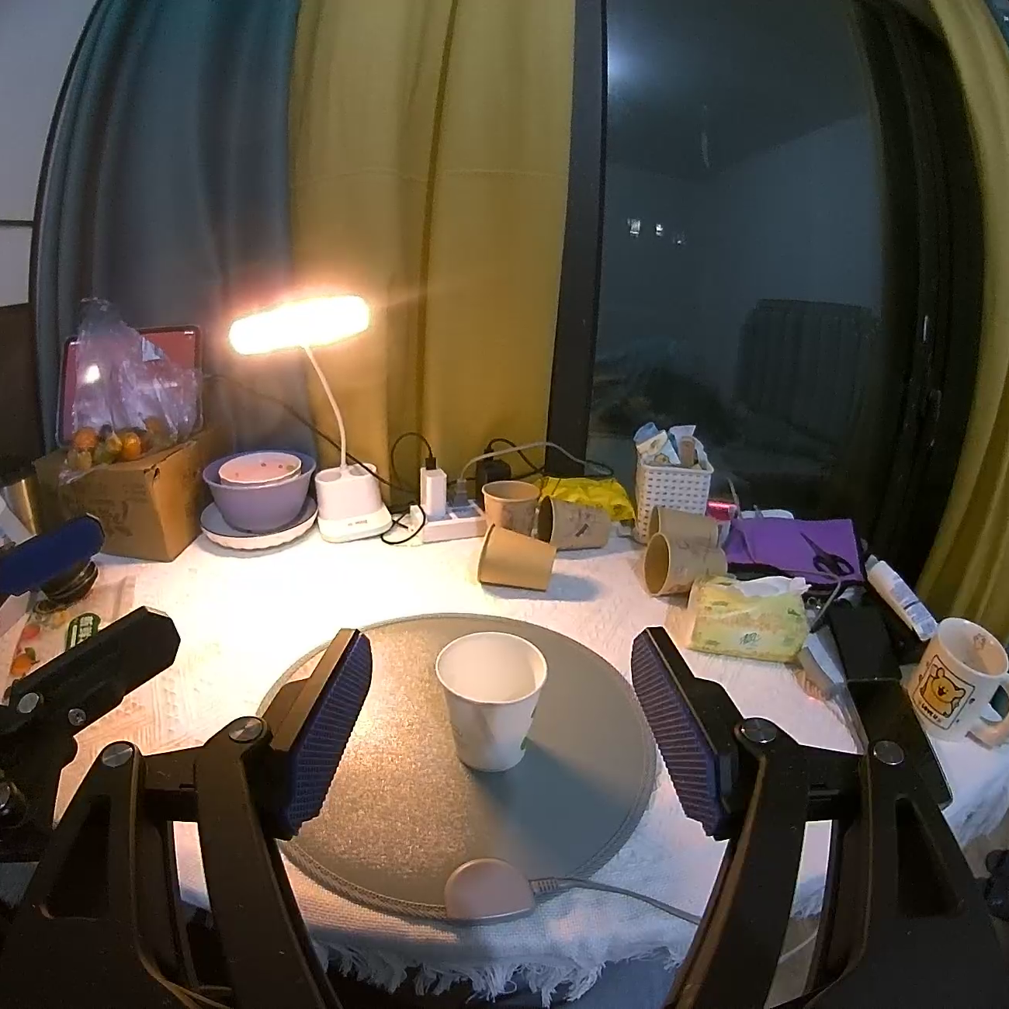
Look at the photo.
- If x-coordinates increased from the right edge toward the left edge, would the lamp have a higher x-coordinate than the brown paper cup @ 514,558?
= yes
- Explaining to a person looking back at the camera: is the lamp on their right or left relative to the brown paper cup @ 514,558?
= right
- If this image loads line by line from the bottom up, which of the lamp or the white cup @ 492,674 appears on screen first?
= the white cup
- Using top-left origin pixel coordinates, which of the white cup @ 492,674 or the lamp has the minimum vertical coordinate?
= the lamp
